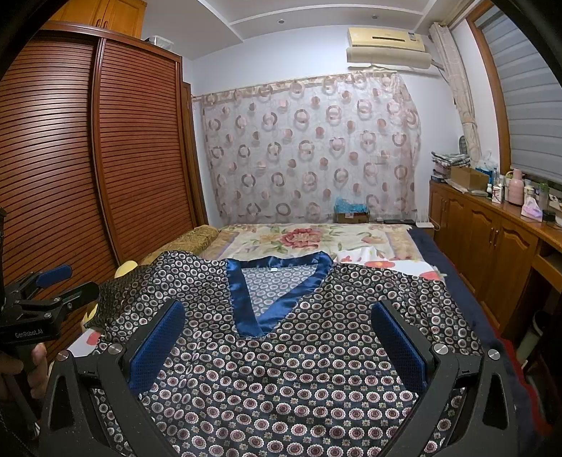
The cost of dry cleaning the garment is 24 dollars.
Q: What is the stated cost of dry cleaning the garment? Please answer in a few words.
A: 24 dollars
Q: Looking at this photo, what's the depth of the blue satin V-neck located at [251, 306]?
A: Roughly 36.3 centimetres.
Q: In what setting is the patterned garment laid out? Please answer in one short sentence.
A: The garment is laid out on a bed in a bedroom.
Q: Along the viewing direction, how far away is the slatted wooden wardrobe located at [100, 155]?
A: The camera is 68.0 centimetres from the slatted wooden wardrobe located at [100, 155].
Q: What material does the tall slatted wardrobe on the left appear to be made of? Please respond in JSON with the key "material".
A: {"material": "wood"}
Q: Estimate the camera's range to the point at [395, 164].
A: Around 179.2 centimetres.
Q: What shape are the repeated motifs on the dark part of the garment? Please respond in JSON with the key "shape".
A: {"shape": "circle"}
